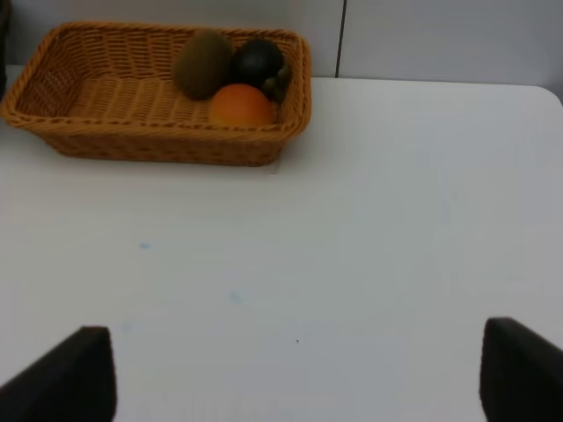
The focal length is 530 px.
I want to know how far the kiwi seen at (200, 69) is from the camera.
~655mm
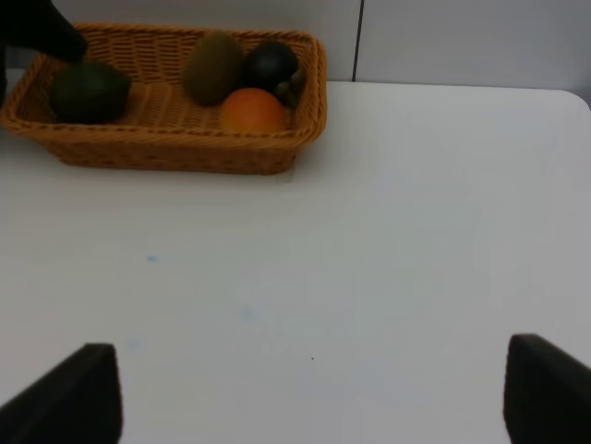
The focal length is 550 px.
I want to know how far the orange basket seen at (164, 131) is from the camera.
~549mm
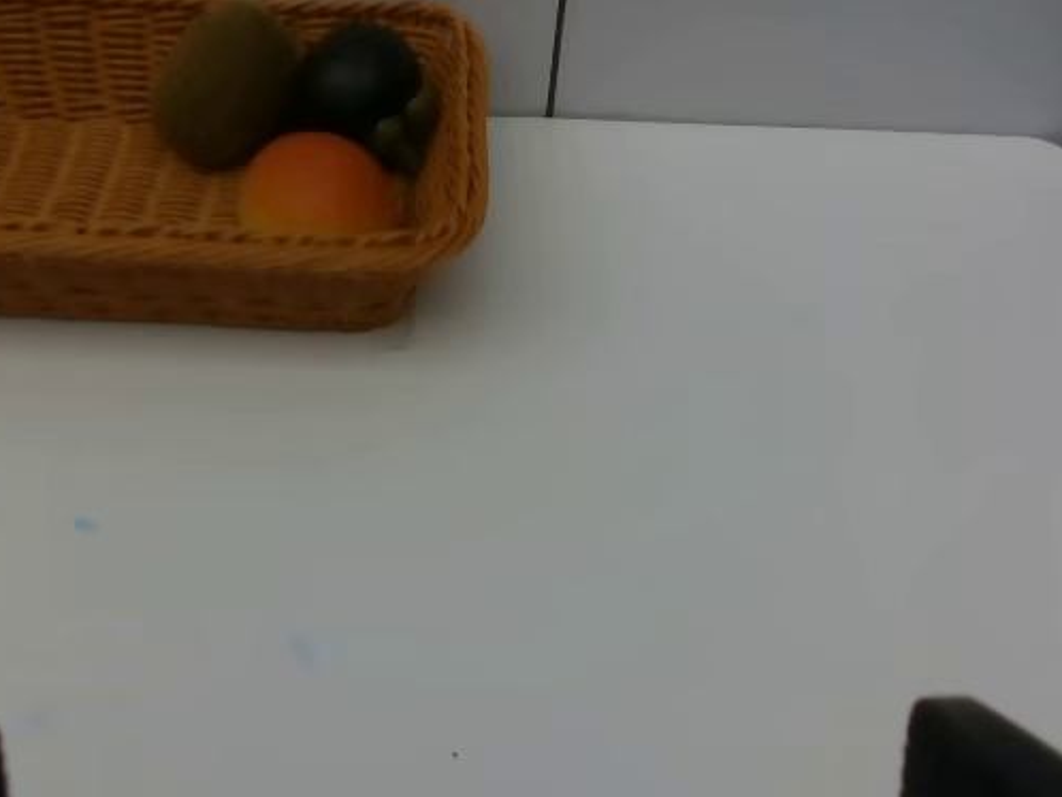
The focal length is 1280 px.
I want to know how far the peach seen at (314, 182) is from the camera.
~564mm
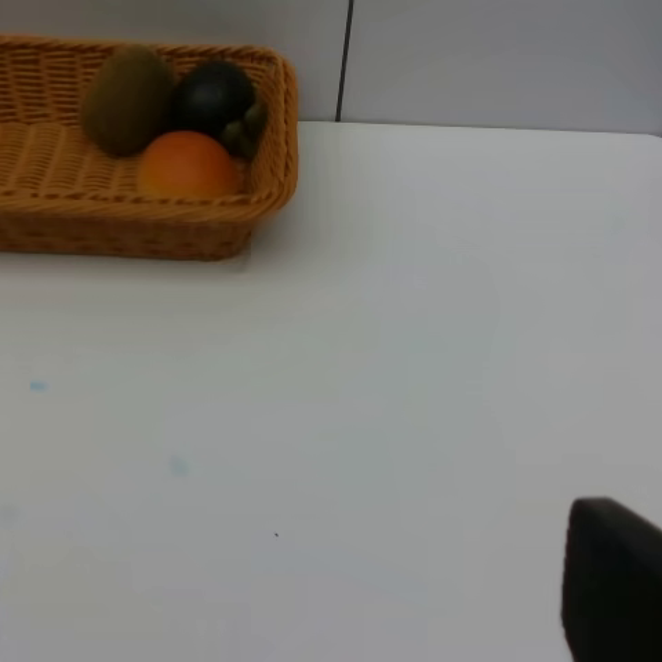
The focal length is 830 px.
I want to know how far the kiwi seen at (123, 111) is from the camera.
~655mm
